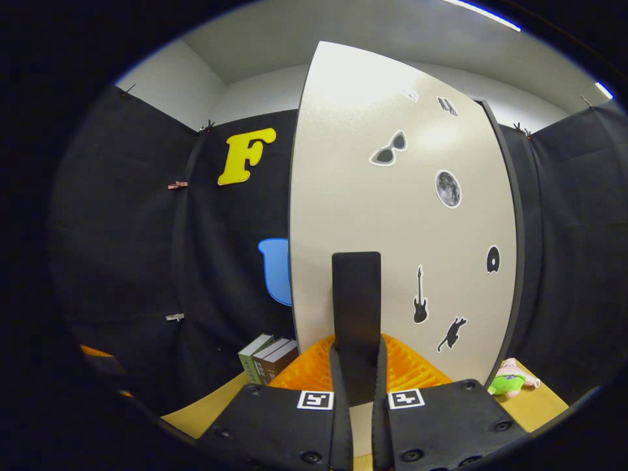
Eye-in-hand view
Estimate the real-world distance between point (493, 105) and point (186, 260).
~2.037 m
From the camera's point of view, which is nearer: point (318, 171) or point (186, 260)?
point (318, 171)
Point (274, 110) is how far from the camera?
~0.955 m
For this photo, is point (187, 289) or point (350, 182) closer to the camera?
point (350, 182)
